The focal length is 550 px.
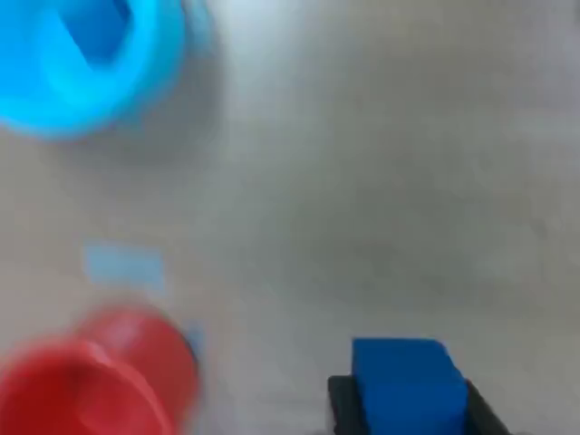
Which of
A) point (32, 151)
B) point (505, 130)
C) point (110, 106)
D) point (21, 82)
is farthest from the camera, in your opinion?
point (32, 151)

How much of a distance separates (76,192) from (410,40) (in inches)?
7.73

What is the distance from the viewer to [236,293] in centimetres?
31.3

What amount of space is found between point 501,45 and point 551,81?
31mm

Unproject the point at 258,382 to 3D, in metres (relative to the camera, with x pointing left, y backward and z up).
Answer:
(0.018, -0.321, -0.095)

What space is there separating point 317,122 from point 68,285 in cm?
16.9

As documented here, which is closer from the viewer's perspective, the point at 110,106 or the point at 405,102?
the point at 110,106

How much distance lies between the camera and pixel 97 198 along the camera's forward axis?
30.9cm

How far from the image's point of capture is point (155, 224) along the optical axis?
309mm

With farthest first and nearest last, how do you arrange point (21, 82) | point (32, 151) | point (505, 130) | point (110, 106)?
point (32, 151), point (505, 130), point (21, 82), point (110, 106)

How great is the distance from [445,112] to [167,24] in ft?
0.47

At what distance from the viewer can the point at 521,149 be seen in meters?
0.29

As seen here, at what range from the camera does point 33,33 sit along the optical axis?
27.9 centimetres

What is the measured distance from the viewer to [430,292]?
0.30 metres

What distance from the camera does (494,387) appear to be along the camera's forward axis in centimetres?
31.0

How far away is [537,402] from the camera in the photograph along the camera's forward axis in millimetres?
310

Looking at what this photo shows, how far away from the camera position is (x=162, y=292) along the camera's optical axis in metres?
0.32

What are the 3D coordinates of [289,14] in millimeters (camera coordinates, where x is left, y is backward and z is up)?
(0, -282, 104)

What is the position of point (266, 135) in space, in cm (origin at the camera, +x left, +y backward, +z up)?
(1.2, -29.5, 4.5)

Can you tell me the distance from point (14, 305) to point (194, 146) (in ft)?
0.47

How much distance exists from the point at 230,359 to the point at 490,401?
0.15 metres

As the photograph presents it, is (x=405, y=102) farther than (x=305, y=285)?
No

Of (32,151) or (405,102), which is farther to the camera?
(32,151)
